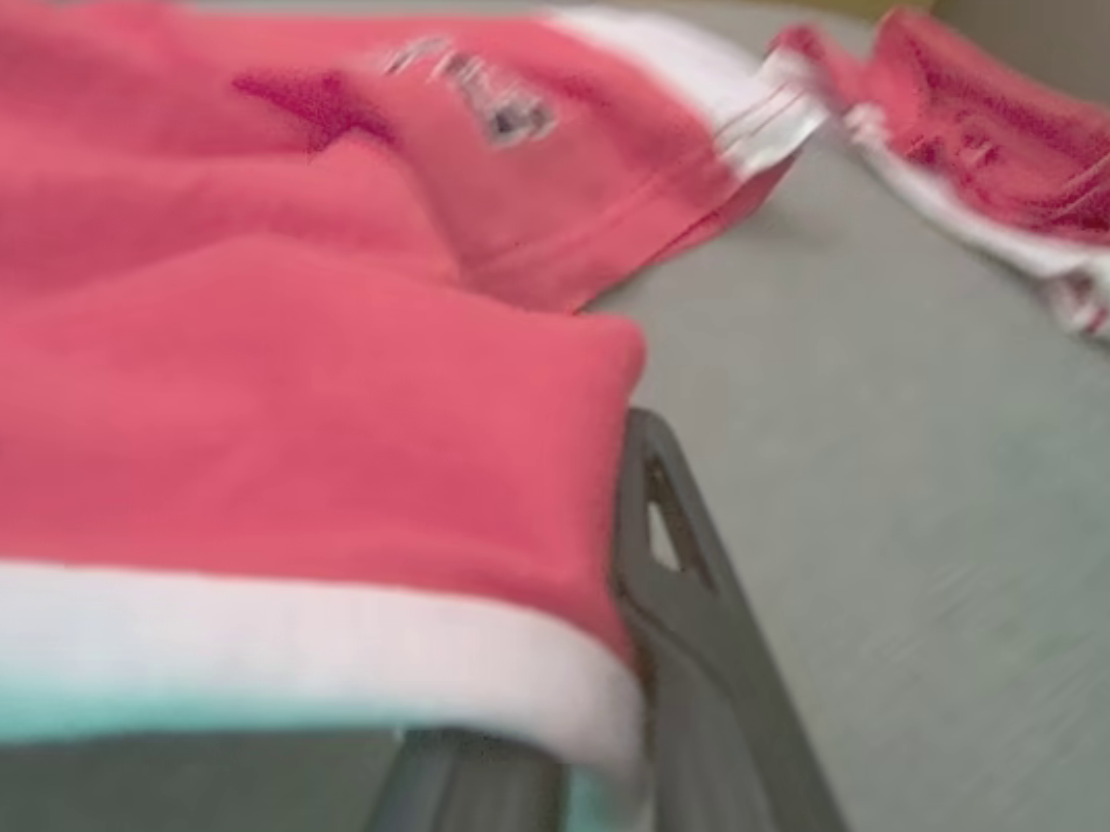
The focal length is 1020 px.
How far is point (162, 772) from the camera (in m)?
0.14
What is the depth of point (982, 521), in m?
0.23
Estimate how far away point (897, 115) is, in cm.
37.5
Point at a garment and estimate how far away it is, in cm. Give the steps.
Location: (1023, 167)
Edge pixels: (979, 248), (1079, 100)
Apparent size = sqrt((1079 - 979)**2 + (248 - 100)**2) = 179 px
Real size ~ 5.7 cm
Distance from the camera = focal length * real size / apparent size = 1020 * 5.7 / 179 = 32.5 cm
